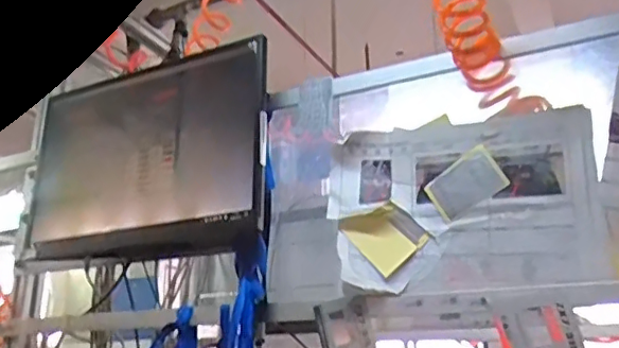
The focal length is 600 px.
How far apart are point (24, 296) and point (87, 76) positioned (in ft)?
1.844

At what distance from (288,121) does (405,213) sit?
23.1 centimetres

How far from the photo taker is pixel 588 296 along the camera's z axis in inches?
24.58

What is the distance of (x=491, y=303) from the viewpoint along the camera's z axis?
64.9 centimetres

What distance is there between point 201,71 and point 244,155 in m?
0.157

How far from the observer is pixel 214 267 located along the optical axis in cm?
140.8

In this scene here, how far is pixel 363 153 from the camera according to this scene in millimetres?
750

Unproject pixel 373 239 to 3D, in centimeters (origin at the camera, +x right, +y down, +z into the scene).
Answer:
(7.6, 7.7, 71.6)

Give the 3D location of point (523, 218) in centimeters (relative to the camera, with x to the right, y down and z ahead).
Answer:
(23.3, 4.8, 66.0)

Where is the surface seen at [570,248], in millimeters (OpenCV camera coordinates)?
(275, 79, 637)

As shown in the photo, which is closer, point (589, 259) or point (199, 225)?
point (589, 259)

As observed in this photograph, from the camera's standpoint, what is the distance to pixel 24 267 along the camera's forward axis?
1004mm

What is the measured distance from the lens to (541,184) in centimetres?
65.4

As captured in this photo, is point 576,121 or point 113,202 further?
point 113,202

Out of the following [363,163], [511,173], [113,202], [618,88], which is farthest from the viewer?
[113,202]

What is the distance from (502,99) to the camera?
73.2 cm

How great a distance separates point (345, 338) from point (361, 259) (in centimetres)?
9.7

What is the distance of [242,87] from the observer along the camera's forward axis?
815 mm

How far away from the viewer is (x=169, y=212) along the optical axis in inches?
33.02

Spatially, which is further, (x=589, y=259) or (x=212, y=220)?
(x=212, y=220)

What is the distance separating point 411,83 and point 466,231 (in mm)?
199

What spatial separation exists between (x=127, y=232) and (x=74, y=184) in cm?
14.8

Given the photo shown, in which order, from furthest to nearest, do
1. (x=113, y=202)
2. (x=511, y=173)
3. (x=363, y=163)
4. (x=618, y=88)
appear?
(x=113, y=202) > (x=363, y=163) > (x=511, y=173) > (x=618, y=88)
